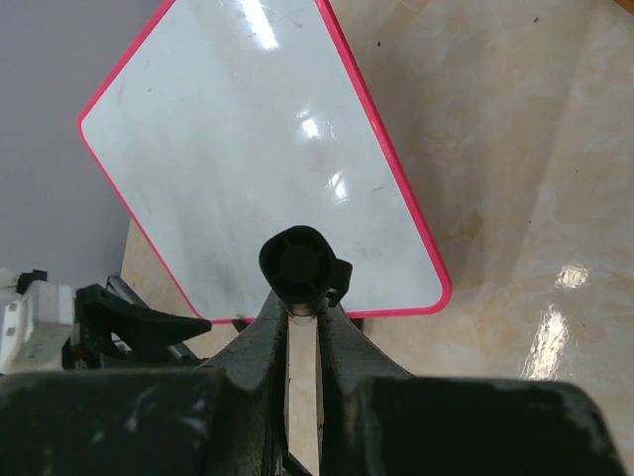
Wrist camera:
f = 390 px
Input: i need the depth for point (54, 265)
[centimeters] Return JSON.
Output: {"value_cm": 75.9}
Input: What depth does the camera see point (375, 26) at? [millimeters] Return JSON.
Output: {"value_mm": 372}
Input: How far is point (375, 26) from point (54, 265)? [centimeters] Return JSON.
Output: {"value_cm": 73.8}
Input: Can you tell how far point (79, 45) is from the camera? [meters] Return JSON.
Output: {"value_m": 0.689}
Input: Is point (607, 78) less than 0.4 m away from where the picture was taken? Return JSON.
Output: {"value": true}
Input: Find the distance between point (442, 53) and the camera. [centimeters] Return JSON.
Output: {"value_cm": 32.0}
